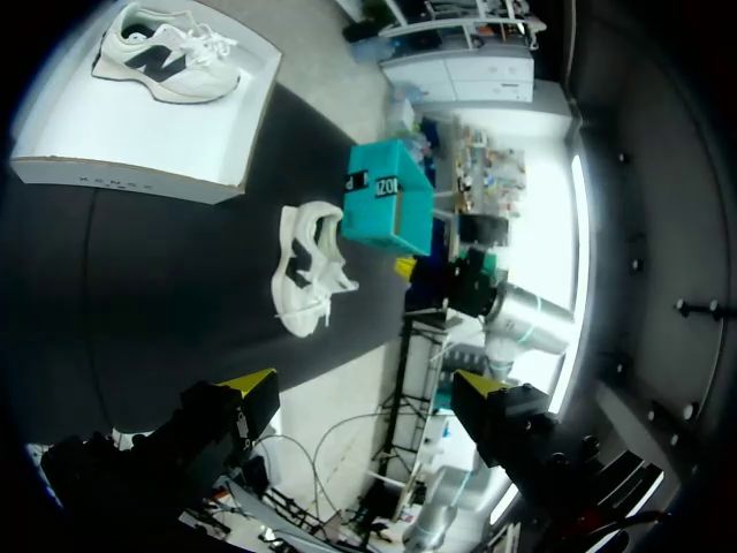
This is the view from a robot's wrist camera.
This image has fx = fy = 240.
<question>Figure out the depth difference between the spot at (508, 99) and the closer spot at (283, 424)
A) 2.0 feet
B) 1.3 feet</question>
<answer>A</answer>
<question>Does the spot at (318, 292) sit beyond the 2 feet mark from the camera?
A) No
B) Yes</question>
<answer>A</answer>
<question>What distance is the spot at (397, 324) from the camera at?
A) 2.2 feet
B) 1.3 feet
C) 6.6 feet
D) 3.8 feet</question>
<answer>D</answer>
<question>Which is farther from the spot the photo was taken from, the spot at (317, 396) or the spot at (544, 304)?
A) the spot at (544, 304)
B) the spot at (317, 396)</question>
<answer>B</answer>
<question>What is the depth value of the spot at (347, 78)?
A) 1.7 feet
B) 1.0 feet
C) 5.5 feet
D) 3.1 feet</question>
<answer>C</answer>
